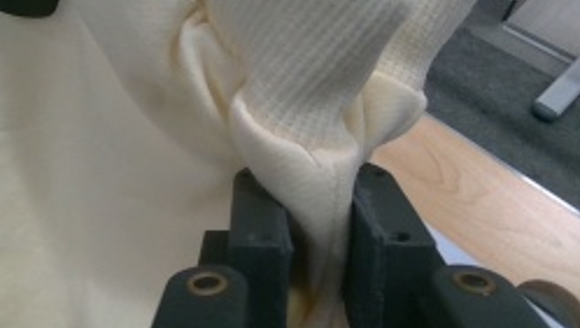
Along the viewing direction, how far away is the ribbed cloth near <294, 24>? 0.08 m
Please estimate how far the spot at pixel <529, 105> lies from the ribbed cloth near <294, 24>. 1.37 m
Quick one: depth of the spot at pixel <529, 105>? 1.31 m
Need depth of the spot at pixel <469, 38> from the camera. 1.44 m
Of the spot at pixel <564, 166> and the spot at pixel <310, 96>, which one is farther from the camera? The spot at pixel <564, 166>
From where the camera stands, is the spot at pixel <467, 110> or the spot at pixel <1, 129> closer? The spot at pixel <1, 129>
